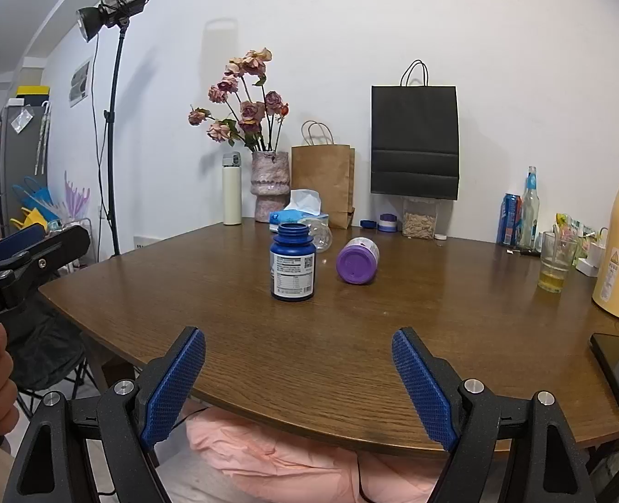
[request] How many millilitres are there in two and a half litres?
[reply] There are 2,500 millilitres in two and a half litres.
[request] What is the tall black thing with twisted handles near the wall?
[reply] It is a black paper shopping bag.
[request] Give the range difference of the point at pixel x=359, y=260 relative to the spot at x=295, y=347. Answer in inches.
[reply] 5.8in.
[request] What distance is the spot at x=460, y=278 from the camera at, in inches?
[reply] 18.3in.
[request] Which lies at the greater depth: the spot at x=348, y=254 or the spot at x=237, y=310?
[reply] The spot at x=348, y=254.
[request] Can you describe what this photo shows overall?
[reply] A brown wooden table stands in a white-walled room, with various containers, bags, bottles and a vase of flowers on it. Two gripper fingers with blue pads reach in from the bottom of the view. Pink fabric is visible below the table edge, and a lamp on a black stand is at the left.
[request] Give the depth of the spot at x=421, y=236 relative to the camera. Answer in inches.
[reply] 29.8in.
